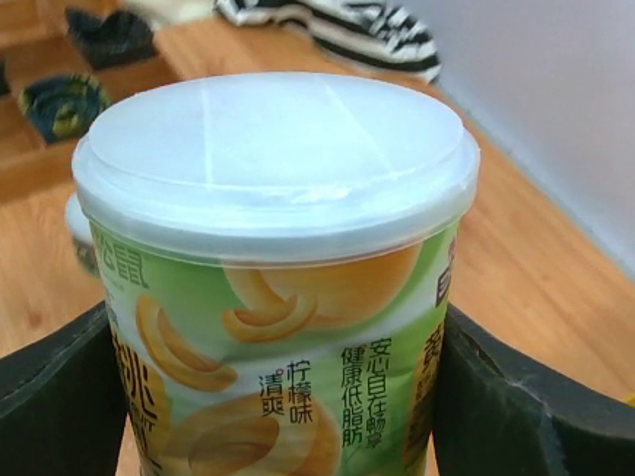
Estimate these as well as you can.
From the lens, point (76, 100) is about 0.58 meters away.
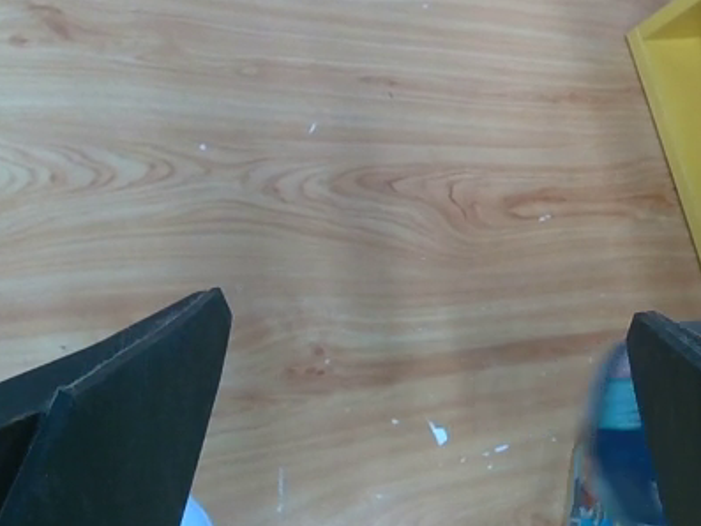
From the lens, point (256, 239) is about 0.38 meters away.
